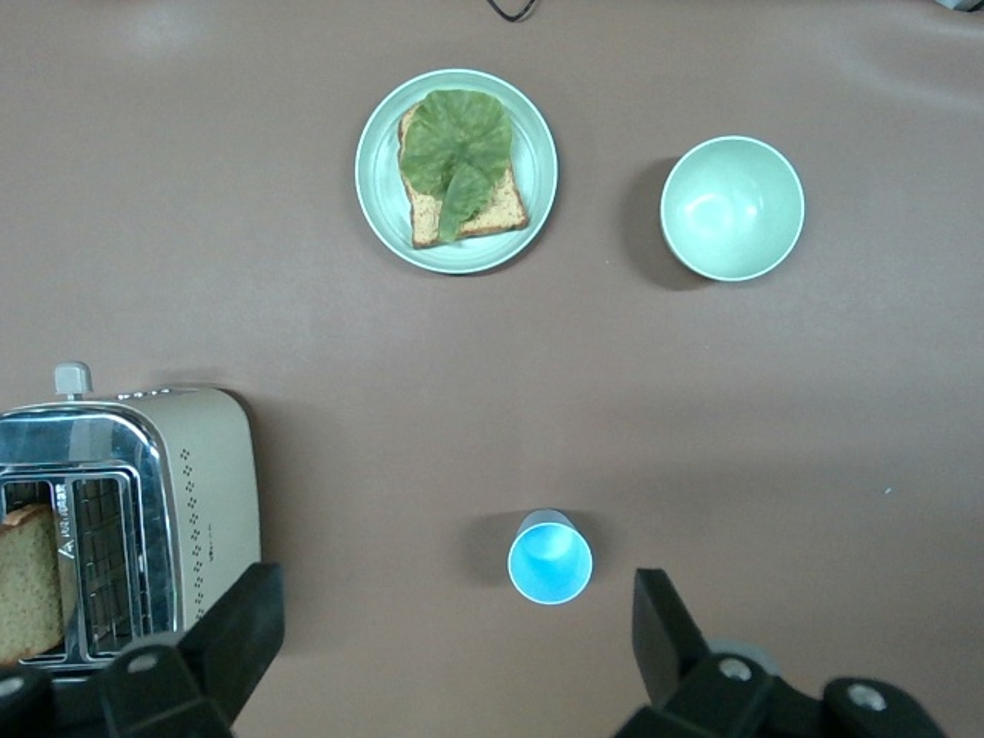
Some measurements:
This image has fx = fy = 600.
- For the next grasp on the metal toaster, shift left or shift right?
- Going by the photo, left.
- how much further forward from fingertips to the metal toaster
I need it in cm. No need to be exact.
- 28 centimetres along the approach axis.
